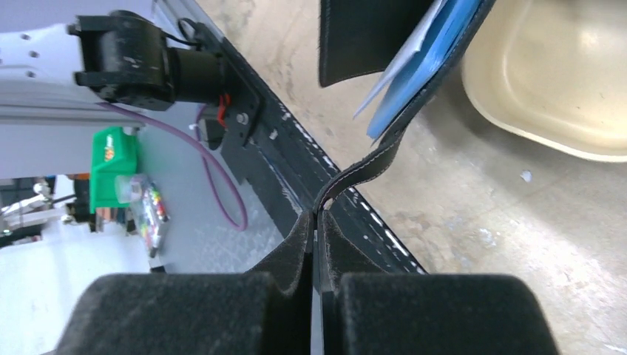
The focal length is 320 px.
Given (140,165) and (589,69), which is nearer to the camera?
(589,69)

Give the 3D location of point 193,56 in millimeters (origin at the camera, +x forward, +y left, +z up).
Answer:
(368, 146, 146)

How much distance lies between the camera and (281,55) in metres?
0.334

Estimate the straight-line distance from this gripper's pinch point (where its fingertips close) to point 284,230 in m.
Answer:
0.205

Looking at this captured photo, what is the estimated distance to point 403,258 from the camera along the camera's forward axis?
248mm

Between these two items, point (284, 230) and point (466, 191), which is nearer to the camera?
point (466, 191)

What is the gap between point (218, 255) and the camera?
479 millimetres

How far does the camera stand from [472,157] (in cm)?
20.4

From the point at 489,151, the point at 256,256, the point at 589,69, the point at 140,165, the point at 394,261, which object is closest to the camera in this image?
the point at 589,69

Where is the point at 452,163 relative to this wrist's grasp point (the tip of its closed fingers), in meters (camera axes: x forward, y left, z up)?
(0.065, -0.090, 0.028)

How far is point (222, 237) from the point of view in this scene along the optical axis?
461mm

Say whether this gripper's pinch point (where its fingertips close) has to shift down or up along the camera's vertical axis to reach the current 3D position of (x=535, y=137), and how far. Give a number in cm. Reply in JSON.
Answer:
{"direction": "up", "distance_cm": 3.5}

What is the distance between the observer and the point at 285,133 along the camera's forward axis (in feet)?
1.109

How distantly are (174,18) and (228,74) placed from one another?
0.231 meters

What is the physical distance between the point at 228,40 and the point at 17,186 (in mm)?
1337

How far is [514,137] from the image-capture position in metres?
0.185

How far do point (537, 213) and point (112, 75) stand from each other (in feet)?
1.181

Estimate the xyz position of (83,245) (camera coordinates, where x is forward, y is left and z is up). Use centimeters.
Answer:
(228.4, 169.5, -44.8)

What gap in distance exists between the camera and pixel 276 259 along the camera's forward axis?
0.288 feet

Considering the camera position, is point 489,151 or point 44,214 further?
point 44,214

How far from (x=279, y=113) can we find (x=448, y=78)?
0.184 m

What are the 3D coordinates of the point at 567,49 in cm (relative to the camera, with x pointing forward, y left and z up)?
(16.3, -12.7, 6.8)

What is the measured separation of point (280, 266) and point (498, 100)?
156 millimetres

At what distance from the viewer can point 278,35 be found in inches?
13.12

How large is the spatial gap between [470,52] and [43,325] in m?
2.859

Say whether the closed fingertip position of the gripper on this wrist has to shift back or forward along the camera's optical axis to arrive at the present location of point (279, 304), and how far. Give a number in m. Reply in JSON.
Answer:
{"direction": "back", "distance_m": 0.108}

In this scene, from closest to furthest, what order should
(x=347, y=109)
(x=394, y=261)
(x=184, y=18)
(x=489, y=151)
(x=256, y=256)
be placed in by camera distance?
(x=489, y=151) < (x=394, y=261) < (x=347, y=109) < (x=256, y=256) < (x=184, y=18)
